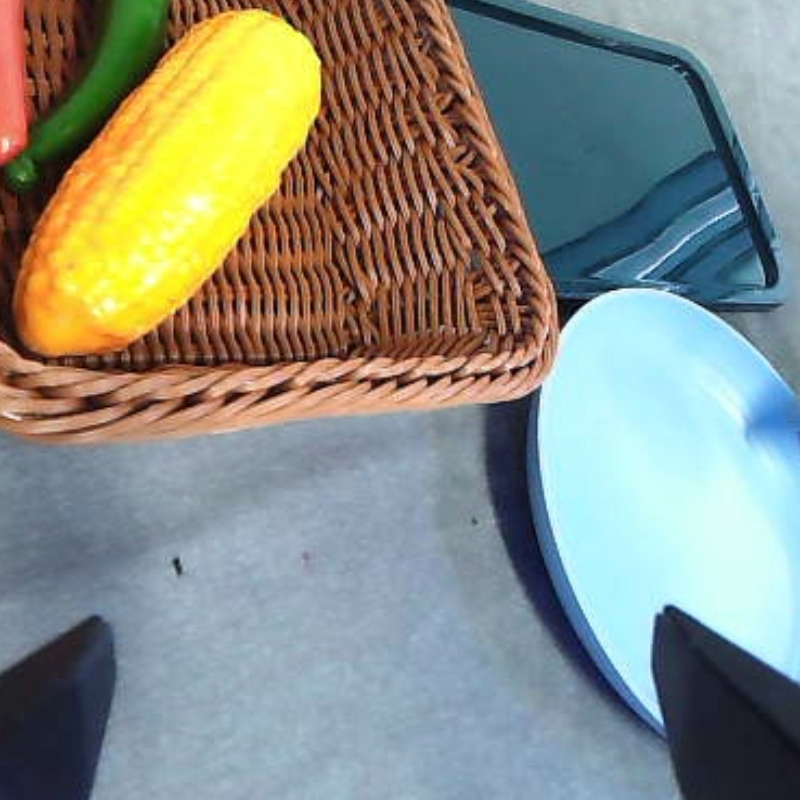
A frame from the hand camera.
Operator: Across the image, toward the corn at pixel [168, 181], which way does the tray at pixel [608, 142] need to go? Left or right?
Robot: Left.
Operator: To reach the tray at pixel [608, 142], which is stationary, would the corn at pixel [168, 181] move closer to the camera or farther from the camera?
Robot: Farther.
